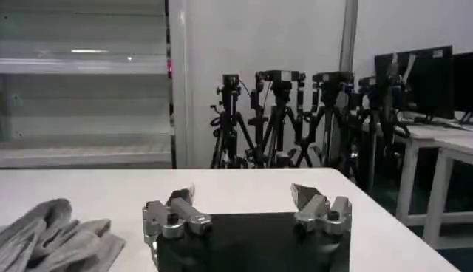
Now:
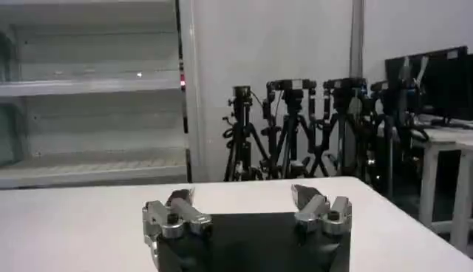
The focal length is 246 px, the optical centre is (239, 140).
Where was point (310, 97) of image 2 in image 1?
[298, 89]
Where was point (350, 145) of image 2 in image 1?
[335, 139]
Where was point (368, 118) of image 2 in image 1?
[354, 113]
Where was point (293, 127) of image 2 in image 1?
[280, 118]
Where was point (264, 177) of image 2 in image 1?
[249, 167]
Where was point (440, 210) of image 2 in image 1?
[416, 204]
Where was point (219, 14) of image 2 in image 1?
[211, 0]
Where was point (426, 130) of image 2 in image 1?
[408, 127]
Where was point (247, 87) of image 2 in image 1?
[236, 76]
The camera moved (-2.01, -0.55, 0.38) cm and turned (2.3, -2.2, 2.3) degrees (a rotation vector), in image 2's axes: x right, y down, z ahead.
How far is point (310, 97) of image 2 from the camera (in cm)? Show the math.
In image 1: (298, 89)
Lens distortion: small
With the camera's turn undone = (298, 89) rotated by (-2.3, 2.2, -2.3) degrees = (306, 96)
Disparity in x = 306 − 310 = -4 px, too small to triangulate
Depth ≈ 132.9 cm
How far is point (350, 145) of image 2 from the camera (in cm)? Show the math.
In image 1: (335, 139)
Lens distortion: small
With the camera's turn undone = (335, 139) rotated by (-2.3, 2.2, -2.3) degrees = (346, 145)
Disparity in x = 346 − 350 = -4 px, too small to triangulate
Depth ≈ 126.0 cm
